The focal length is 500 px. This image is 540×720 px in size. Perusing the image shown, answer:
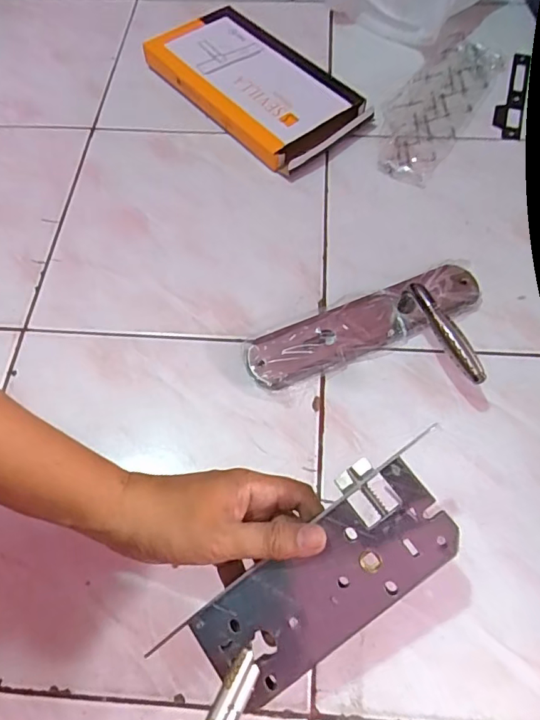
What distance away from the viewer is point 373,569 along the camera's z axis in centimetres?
30.9

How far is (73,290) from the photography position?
530 mm

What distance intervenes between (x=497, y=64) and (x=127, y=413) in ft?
2.287

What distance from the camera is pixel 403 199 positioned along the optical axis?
1.933 ft

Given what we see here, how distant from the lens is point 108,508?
30.2 centimetres

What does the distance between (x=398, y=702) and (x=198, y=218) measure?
0.493 metres

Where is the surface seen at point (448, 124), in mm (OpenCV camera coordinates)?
(230, -303, 644)

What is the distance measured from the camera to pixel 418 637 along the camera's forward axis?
0.378m

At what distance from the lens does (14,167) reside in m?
0.620

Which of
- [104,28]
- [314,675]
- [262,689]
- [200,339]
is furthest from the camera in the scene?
[104,28]

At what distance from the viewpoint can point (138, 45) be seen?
0.739m

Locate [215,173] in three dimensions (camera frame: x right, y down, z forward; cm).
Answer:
(-6.6, -22.7, 60.7)

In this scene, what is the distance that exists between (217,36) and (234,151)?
0.212 metres

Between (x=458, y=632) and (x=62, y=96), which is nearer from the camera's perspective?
(x=458, y=632)

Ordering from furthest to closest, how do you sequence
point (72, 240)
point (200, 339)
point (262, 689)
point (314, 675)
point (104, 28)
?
point (104, 28)
point (72, 240)
point (200, 339)
point (314, 675)
point (262, 689)

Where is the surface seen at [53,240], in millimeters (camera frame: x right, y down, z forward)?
(-245, -136, 564)

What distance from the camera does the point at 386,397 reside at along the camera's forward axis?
1.535 ft

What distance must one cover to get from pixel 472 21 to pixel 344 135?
0.343 metres

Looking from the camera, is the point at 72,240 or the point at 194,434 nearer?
the point at 194,434

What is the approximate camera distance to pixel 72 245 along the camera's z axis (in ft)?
1.822

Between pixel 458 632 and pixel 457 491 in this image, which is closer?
pixel 458 632

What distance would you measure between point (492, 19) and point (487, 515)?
75.8 cm

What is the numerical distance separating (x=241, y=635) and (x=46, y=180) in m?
0.549
